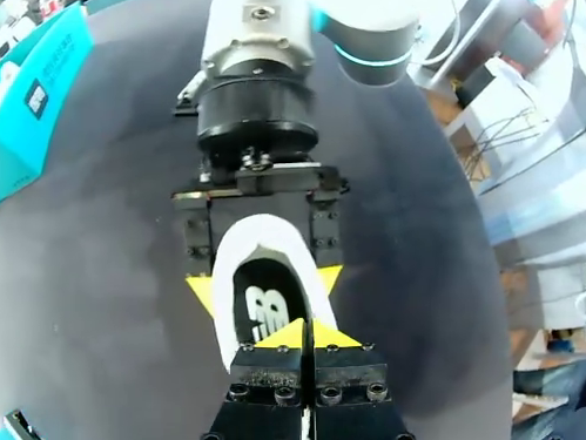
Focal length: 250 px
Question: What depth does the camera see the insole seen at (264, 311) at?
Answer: 181 mm

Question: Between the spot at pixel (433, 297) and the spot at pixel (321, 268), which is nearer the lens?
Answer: the spot at pixel (321, 268)

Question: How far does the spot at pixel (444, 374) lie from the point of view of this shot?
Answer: 220 mm

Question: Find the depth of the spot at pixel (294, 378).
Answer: 71 mm

